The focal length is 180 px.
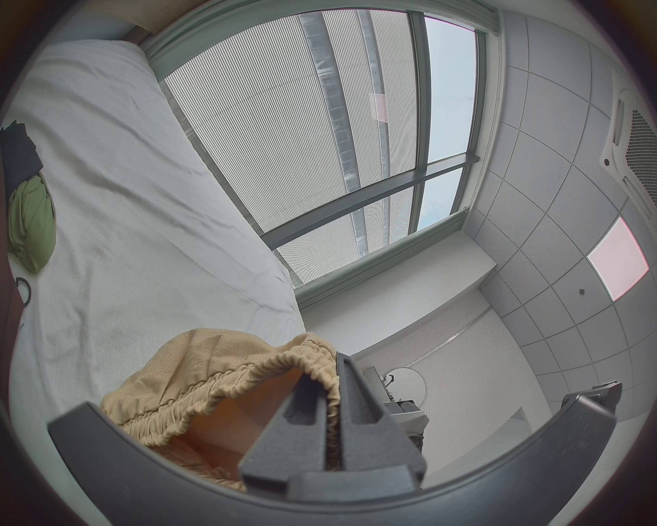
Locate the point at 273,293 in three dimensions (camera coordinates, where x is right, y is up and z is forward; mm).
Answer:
(-330, -183, 1031)

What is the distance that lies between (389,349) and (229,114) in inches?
122.74

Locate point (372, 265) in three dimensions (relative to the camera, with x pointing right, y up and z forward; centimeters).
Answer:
(53.3, -2.9, 210.9)

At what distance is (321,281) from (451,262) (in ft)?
6.044

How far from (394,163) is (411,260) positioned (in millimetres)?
1374

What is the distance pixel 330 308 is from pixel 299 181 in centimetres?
154.4

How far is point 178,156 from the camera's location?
51.2cm

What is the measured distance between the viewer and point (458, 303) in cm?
251.3

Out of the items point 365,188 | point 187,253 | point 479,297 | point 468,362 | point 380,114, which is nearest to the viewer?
point 187,253

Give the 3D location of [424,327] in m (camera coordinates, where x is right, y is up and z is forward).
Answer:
(1.496, -0.995, 2.476)

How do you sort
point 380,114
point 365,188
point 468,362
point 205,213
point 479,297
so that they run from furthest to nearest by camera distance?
point 479,297 > point 468,362 > point 365,188 > point 380,114 > point 205,213

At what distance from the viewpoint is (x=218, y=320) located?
0.458m

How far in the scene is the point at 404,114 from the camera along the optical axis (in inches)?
43.32

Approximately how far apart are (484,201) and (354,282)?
6.812 feet

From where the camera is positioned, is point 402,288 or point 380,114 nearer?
point 380,114

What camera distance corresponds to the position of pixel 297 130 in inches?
38.42

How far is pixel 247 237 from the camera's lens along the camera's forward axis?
1.026m

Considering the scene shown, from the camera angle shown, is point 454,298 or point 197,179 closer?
point 197,179

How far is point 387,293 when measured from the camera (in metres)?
2.181

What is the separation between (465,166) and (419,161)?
0.891m

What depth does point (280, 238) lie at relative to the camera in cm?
145.6

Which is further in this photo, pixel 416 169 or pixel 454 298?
pixel 454 298

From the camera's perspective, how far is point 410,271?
2.272 meters
